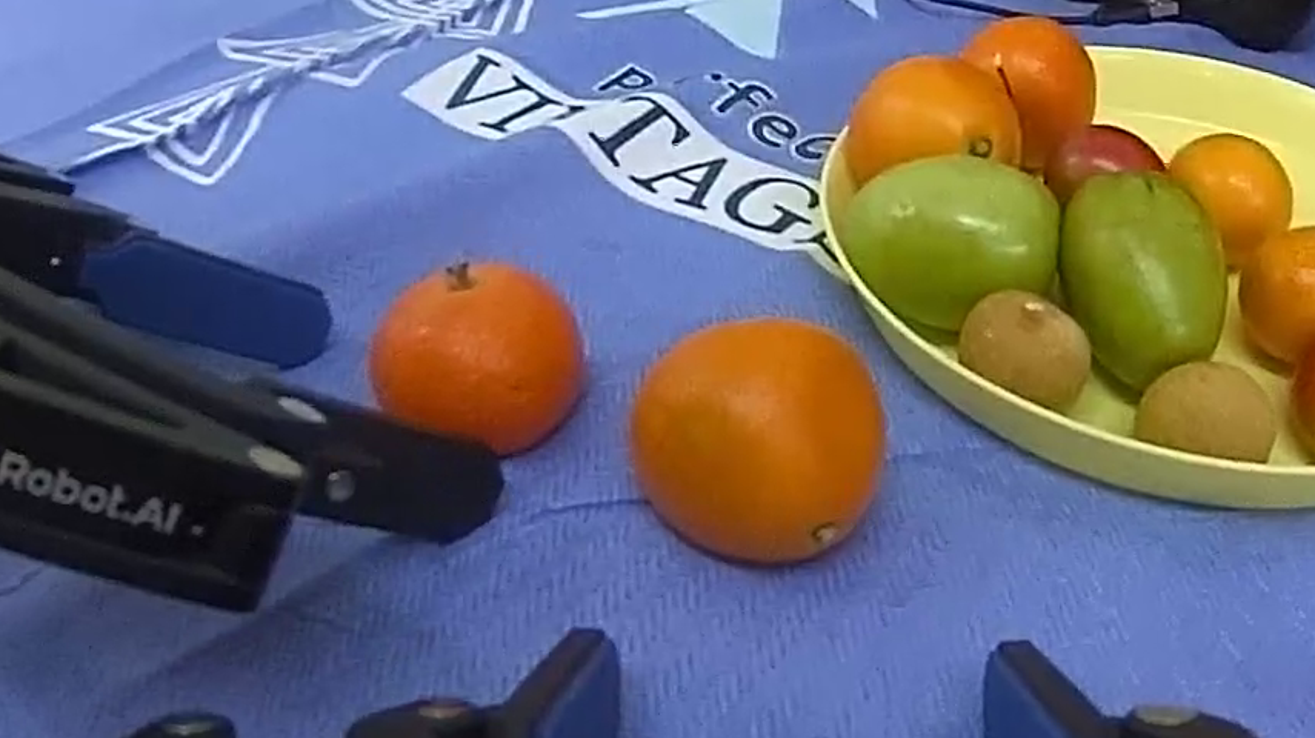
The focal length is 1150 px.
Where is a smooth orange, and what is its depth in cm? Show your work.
Location: (762, 420)
Edge pixels: (629, 441), (883, 441)
Span in the image = 883 - 629 = 254 px
True span: about 4.2 cm
Distance = focal length * true span / span in the image = 1150 * 4.2 / 254 = 19.0 cm
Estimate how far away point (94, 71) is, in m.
0.361
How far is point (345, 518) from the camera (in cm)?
16.6
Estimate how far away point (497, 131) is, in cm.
31.8
